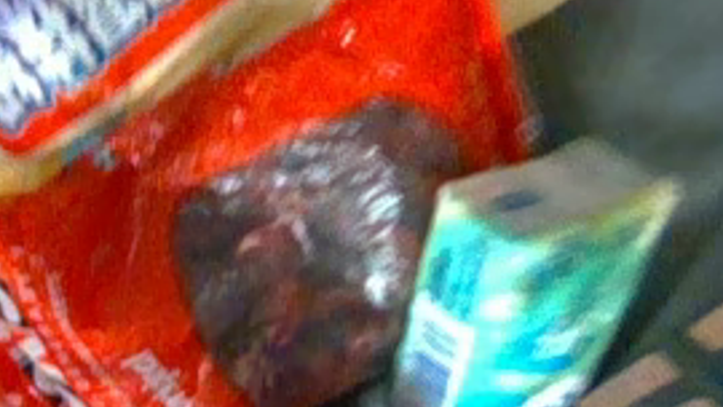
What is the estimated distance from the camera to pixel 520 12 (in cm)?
22.5

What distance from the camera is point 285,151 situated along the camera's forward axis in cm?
19.6

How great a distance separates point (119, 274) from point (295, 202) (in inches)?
1.77

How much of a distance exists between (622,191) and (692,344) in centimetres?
6.6

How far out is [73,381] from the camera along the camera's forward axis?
0.655 feet

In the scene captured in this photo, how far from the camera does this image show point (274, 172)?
197mm

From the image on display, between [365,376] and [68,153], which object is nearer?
[68,153]

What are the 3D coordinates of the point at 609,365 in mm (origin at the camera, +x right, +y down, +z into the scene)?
(66, 44, 244)

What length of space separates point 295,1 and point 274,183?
0.138ft

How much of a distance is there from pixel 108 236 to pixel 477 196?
84 millimetres

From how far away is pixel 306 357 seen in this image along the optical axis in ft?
0.69

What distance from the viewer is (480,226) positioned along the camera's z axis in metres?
0.18

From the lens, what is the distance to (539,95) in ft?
0.81

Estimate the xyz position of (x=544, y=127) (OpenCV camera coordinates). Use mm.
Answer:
(49, -20, 248)

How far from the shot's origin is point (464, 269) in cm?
18.4

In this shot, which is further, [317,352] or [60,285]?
[317,352]

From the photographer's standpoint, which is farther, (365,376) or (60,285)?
(365,376)

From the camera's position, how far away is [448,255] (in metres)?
0.19

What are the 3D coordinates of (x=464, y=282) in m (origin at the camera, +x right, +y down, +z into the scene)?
(0.021, 0.017, 0.185)

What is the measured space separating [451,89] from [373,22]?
0.078 ft

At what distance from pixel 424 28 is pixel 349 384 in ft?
0.29
